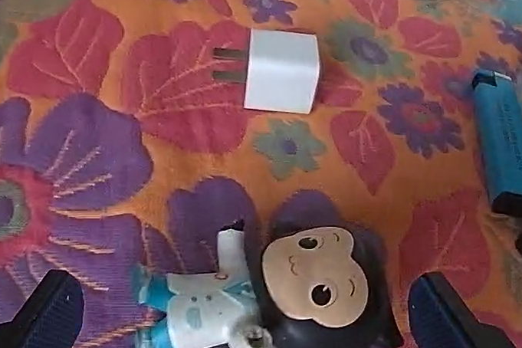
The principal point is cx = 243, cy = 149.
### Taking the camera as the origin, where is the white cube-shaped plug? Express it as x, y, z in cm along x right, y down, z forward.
(1.6, -3.5, 18.1)

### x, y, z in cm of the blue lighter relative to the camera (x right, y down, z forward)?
(11.2, 1.2, 17.2)

